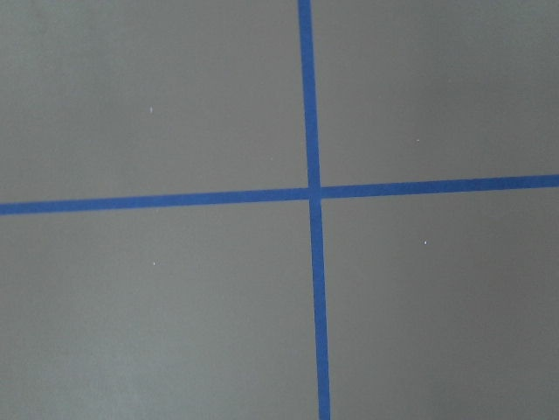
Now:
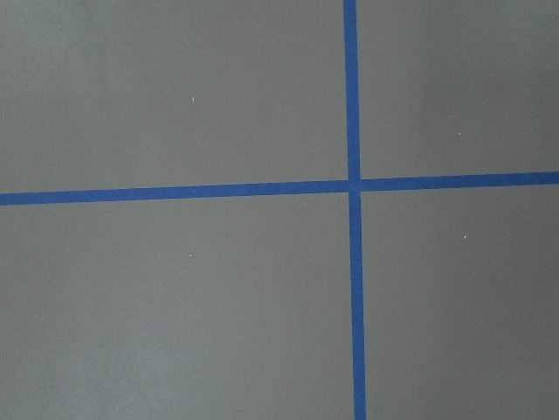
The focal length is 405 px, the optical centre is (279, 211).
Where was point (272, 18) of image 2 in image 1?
[229, 28]
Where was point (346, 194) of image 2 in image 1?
[307, 202]
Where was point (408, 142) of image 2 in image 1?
[367, 149]
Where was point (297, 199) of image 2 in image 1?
[259, 207]
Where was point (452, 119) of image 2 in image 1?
[410, 126]
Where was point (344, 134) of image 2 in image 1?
[303, 142]
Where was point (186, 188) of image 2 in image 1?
[149, 198]
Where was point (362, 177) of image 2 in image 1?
[322, 184]
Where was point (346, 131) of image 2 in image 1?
[305, 139]
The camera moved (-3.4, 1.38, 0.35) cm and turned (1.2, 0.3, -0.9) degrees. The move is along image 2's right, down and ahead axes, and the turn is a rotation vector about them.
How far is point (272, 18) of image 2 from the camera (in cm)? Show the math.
In image 1: (229, 28)
Lens distortion: small
Corrected for the turn = (229, 28) rotated by (-1.2, -0.3, 0.9) degrees = (230, 37)
Disparity in x = 230 - 272 = -42 px
Pixels from centre = 230 - 279 = -49 px
Depth = (focal length · move right - pixels from centre · move ahead) / disparity = (405 · (-3.4) - (-49) · 0.35) / (-42) = (-1377 - (-17.15)) / (-42) = -1359.85 / (-42) = 32.4 cm
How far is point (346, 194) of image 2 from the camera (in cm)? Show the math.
In image 1: (307, 202)
Lens distortion: small
Corrected for the turn = (307, 202) rotated by (-1.2, -0.3, 0.9) degrees = (305, 211)
Disparity in x = 305 - 346 = -41 px
Pixels from centre = 305 - 279 = 26 px
Depth = (focal length · move right - pixels from centre · move ahead) / disparity = (405 · (-3.4) - 26 · 0.35) / (-41) = (-1377 - 9.1) / (-41) = -1386.1 / (-41) = 33.8 cm
